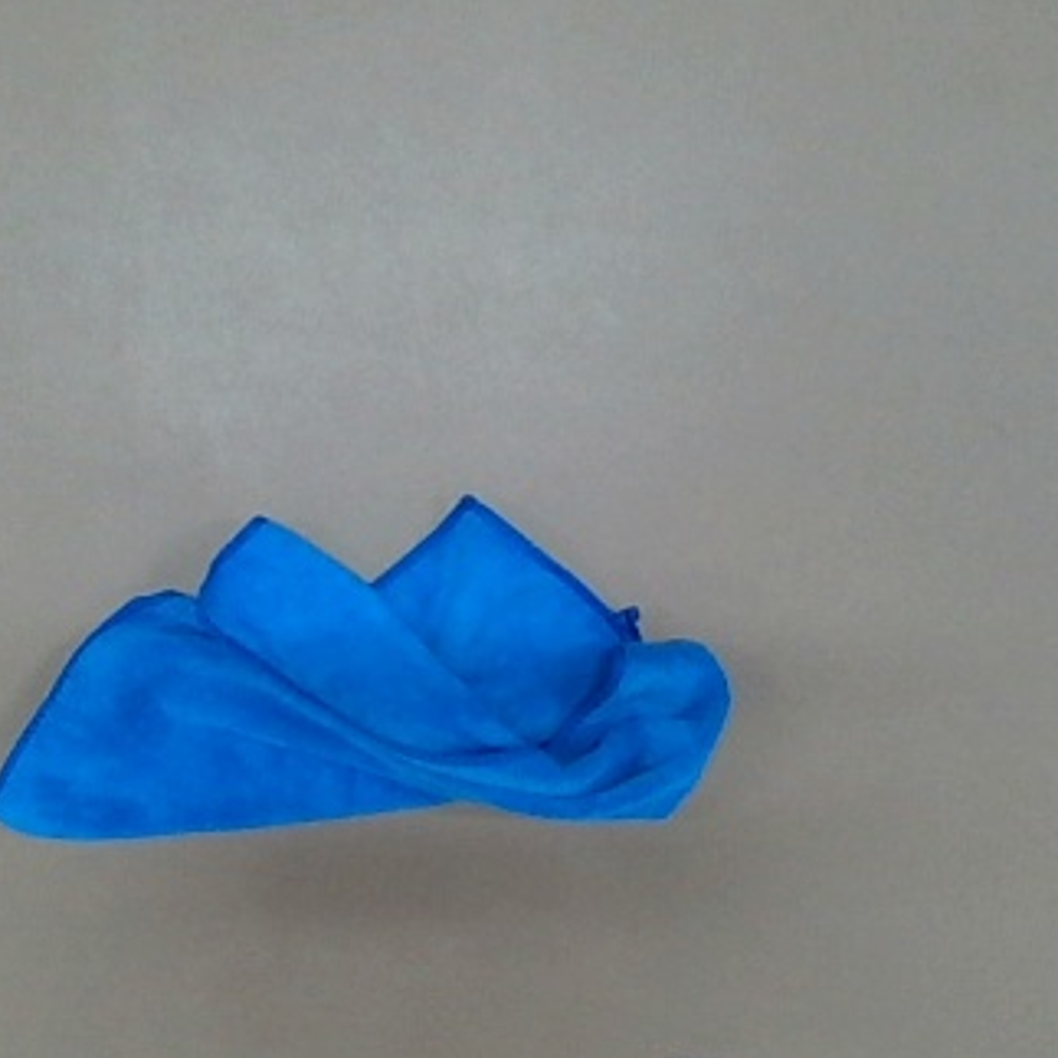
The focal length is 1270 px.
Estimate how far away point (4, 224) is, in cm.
53.9
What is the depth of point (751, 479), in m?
0.550
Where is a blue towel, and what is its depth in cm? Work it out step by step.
Location: (299, 689)
Edges: (59, 677), (710, 653)
Apparent span = √((710 - 59)² + (677 - 653)²) = 651 px
True span ≈ 28.0 cm
Depth = focal length × true span / apparent span = 1270 × 28.0 / 651 = 54.6 cm
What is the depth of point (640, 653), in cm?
54.6
